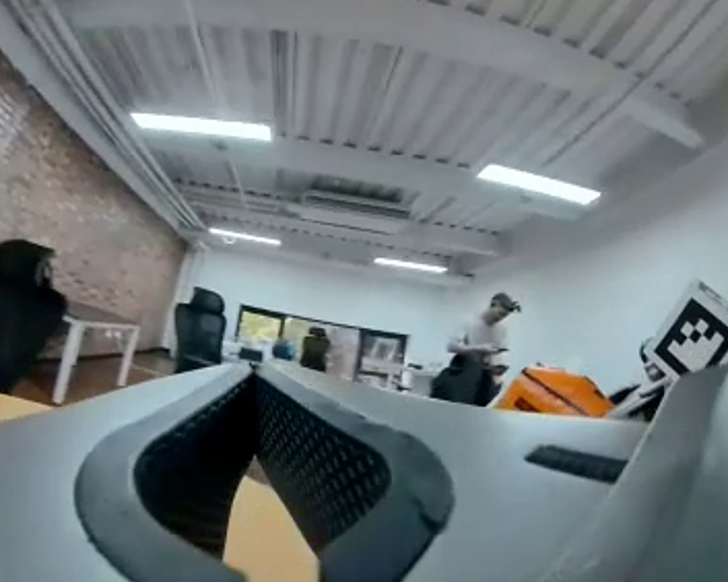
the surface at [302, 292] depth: 5.59 meters.
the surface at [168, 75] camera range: 1.83 meters.
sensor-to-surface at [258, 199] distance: 4.00 meters.
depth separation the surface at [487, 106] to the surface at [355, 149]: 0.65 meters.
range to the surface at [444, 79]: 2.02 meters.
